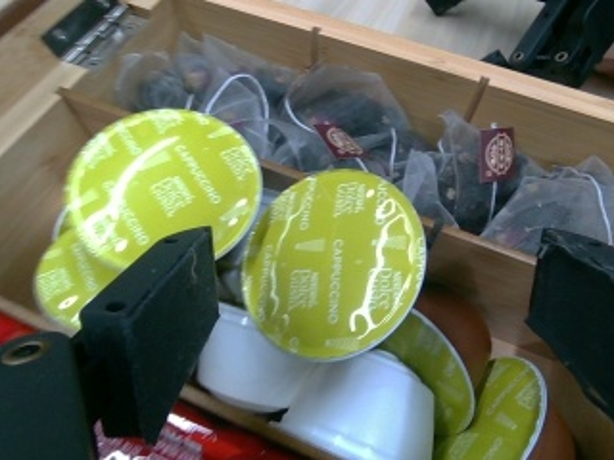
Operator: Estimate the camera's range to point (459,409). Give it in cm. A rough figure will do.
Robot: About 13 centimeters.
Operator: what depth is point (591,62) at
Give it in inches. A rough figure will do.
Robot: About 7 inches.
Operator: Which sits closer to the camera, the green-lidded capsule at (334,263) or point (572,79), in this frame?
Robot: The green-lidded capsule at (334,263).
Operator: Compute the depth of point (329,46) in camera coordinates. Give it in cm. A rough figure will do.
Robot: About 17 centimeters.
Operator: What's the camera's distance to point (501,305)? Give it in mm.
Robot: About 143 millimeters.
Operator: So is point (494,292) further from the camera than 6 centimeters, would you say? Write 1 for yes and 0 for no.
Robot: 1
